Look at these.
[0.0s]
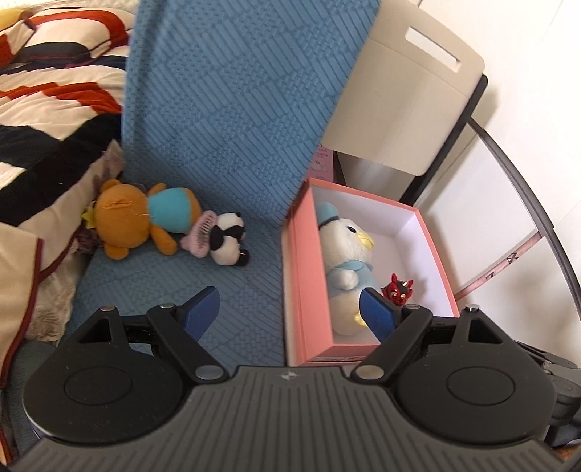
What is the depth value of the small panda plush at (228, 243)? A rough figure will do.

0.49 meters

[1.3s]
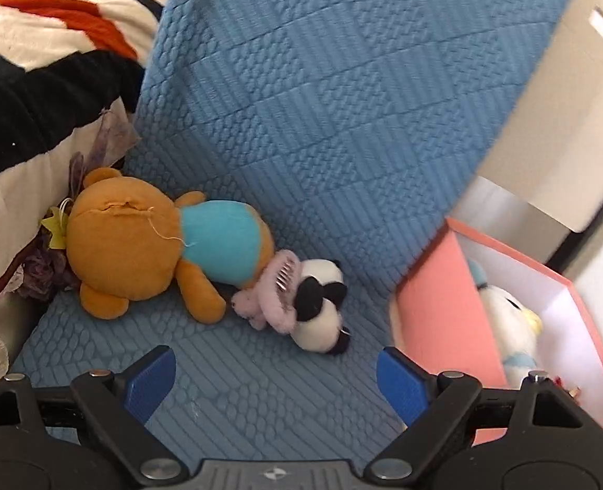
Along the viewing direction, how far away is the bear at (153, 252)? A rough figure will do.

0.33 meters

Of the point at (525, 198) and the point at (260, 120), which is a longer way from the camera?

The point at (525, 198)

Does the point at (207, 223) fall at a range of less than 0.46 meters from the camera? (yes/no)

Yes

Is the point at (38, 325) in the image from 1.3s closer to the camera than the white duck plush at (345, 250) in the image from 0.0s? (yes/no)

Yes

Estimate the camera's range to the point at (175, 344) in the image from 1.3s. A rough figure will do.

0.35 meters

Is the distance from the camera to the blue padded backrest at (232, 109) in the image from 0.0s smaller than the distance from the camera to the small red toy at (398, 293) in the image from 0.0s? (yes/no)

Yes

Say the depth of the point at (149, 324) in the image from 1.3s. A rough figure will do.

0.35 meters

